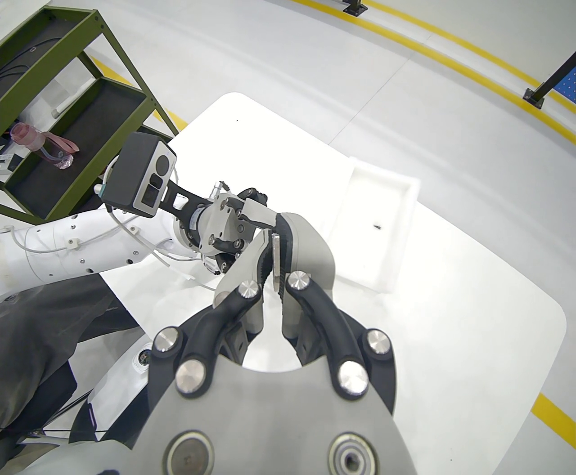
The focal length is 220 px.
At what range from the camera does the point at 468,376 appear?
1.190 ft

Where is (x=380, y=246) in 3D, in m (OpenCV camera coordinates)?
(0.214, 0.034, 0.440)

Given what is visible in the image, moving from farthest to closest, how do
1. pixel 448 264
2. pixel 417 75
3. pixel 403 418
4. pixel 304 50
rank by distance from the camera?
1. pixel 304 50
2. pixel 417 75
3. pixel 448 264
4. pixel 403 418

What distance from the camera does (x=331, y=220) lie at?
0.448 m

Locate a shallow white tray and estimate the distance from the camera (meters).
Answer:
(381, 217), 0.457 meters

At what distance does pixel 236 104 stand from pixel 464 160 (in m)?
1.351

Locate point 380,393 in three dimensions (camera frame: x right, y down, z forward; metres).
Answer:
(0.029, 0.045, 0.056)

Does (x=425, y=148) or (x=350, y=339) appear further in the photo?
(x=425, y=148)

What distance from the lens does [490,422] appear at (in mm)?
334

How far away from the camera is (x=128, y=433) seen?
60.8 centimetres

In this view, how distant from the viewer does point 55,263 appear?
282mm

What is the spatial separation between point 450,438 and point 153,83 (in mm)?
2246

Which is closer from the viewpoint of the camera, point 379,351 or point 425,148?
point 379,351

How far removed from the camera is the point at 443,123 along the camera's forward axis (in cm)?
127.0

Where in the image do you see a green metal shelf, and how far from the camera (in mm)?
(91, 91), 905 mm

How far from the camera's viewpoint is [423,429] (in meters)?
0.345

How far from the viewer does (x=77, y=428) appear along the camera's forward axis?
625 mm

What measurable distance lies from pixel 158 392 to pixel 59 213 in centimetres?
102.4

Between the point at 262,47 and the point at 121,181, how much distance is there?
1968mm

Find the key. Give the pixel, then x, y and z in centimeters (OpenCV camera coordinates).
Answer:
(274, 260), at (-0.2, 1.6, 11.6)
